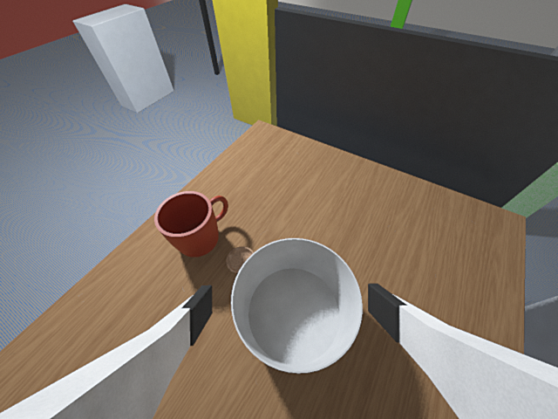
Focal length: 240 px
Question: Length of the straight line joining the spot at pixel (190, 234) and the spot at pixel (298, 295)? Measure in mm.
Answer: 196

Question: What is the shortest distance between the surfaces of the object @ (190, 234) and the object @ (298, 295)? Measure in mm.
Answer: 91

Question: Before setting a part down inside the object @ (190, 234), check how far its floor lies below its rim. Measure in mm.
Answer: 81

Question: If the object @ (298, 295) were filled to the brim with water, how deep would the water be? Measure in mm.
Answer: 83

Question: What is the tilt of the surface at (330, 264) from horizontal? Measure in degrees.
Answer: 83

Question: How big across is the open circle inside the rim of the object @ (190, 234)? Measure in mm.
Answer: 80

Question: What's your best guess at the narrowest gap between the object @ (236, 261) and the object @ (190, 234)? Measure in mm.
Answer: 32

